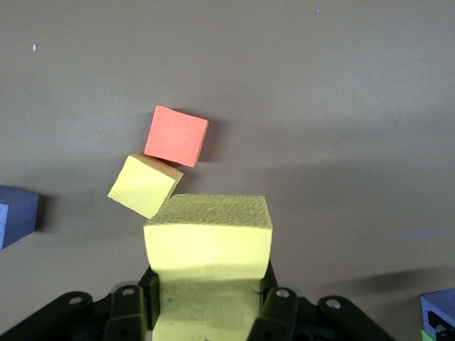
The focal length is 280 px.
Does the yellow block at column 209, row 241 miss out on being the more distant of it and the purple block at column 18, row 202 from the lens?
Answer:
Yes.
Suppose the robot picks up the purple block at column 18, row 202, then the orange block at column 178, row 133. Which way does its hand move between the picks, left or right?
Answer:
Right.
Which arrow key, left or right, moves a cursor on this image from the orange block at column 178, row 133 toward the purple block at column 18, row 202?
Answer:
Left.
